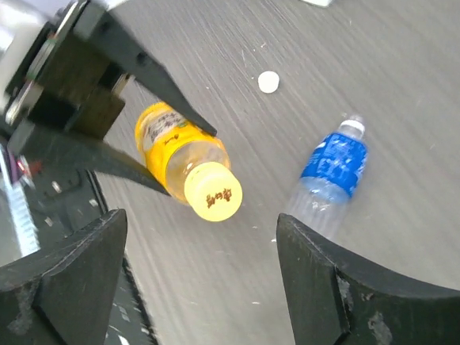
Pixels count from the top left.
In a coordinate system for this image where y increases upward, would the small white cap seen at (268, 79) get a higher y value than the yellow juice bottle seen at (184, 153)?
yes

Which of the yellow cap seen at (212, 187) or the small white cap seen at (268, 79) would a wiper moving downward from the image's top border reach sooner?
the small white cap

Stretching a string straight from the camera to each, which of the yellow juice bottle seen at (184, 153) or the small white cap seen at (268, 79) needs less string?
the yellow juice bottle

Does moving the small white cap seen at (268, 79) leftward, as the camera sees it, eat into the gap between it and the yellow juice bottle seen at (184, 153)?
yes

If the small white cap seen at (268, 79) tows the yellow juice bottle seen at (184, 153) behind it, which way is the pair heading in the image, right or left?
right

